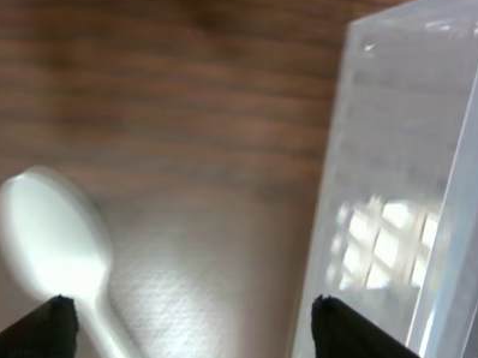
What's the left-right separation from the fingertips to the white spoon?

2.4 inches left

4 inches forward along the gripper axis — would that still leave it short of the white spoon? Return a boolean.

False

